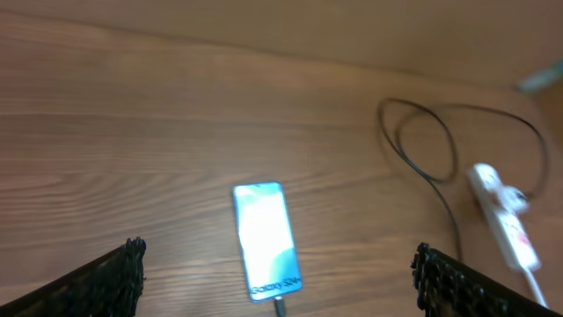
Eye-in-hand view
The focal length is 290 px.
The longest side of the phone at 268,251 is approximately 6.1 inches.
The breadth of the phone at 268,251 is about 3.0 inches.
